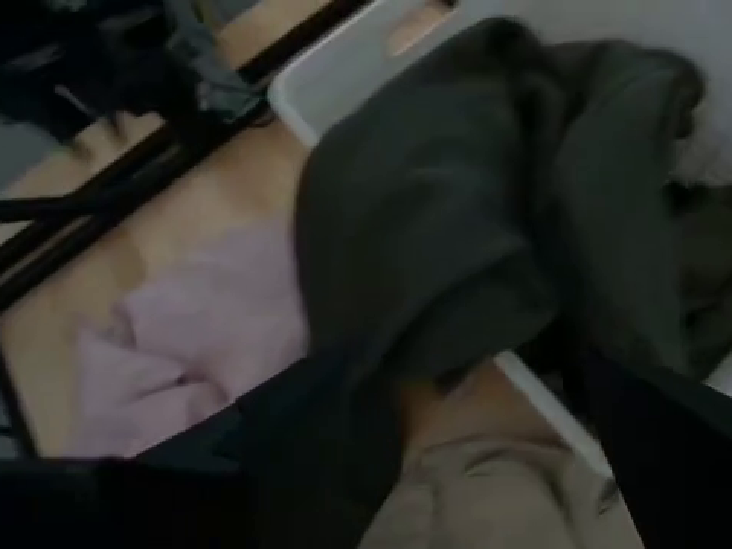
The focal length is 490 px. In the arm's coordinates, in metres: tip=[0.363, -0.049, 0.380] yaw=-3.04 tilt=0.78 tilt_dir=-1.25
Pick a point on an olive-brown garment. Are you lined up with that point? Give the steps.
Olive-brown garment: at (432, 261)
Where the gripper would land, going straight down: (517, 453)
Error right in the image ≈ -0.030 m
Error up in the image ≈ 0.080 m
Image right, in the arm's axes = (cos(yaw), sin(yaw)) = (cos(-3.04), sin(-3.04)) = (-0.995, -0.101)
Image up, in the arm's axes = (-sin(yaw), cos(yaw)) = (0.101, -0.995)
Move = error right × image right + error up × image up = -0.030 × (-0.995, -0.101) + 0.080 × (0.101, -0.995) = (0.038, -0.077) m
Goal = tip + move = (0.363, -0.049) + (0.038, -0.077) = (0.401, -0.126) m
Length of the move = √(0.038² + (-0.077)²) = 0.086 m
Lined up (within 0.02 m)? 0.086 ≥ 0.02, so no
